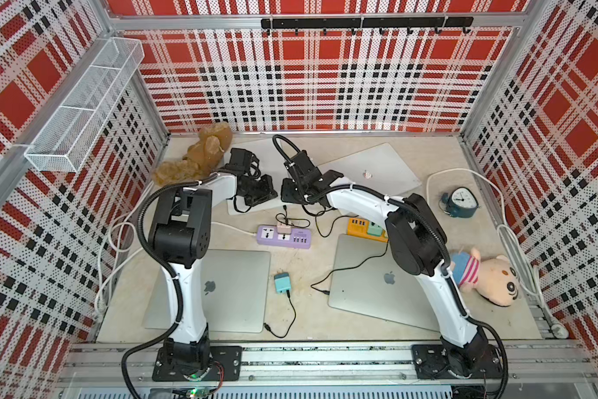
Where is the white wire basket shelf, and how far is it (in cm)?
(67, 139), 70.3 cm
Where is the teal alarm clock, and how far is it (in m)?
(461, 201), 0.987 m
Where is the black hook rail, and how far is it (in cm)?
(323, 24), 89.7 cm
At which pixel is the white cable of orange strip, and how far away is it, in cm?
(456, 168), 112.1 cm
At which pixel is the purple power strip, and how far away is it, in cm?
(267, 234), 93.6 cm
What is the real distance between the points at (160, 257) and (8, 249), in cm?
32.2
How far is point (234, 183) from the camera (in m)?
0.772
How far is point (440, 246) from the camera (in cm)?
59.8
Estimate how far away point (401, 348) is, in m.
0.780
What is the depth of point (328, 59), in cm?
104.4
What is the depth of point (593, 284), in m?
0.738
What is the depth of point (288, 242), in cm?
92.3
